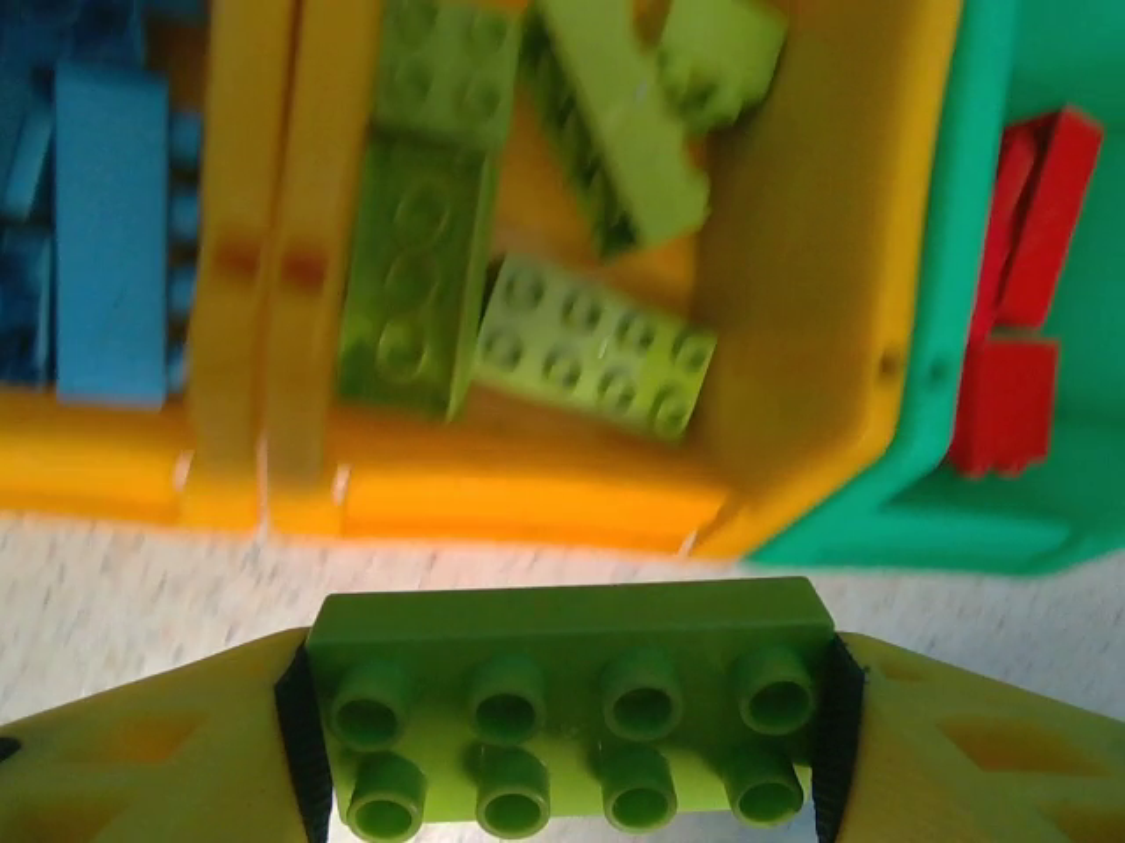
In this image, the depth of the blue brick at pixel (111, 113) is roughly 13.1 cm.
The real-world length of the blue brick at pixel (111, 113) comes to approximately 6.5 cm.
Measured from the camera, the lime green brick at pixel (610, 123) is 16.0 cm away.
The actual distance between the lime green brick at pixel (610, 123) and the blue brick at pixel (111, 113) is close to 10.3 cm.
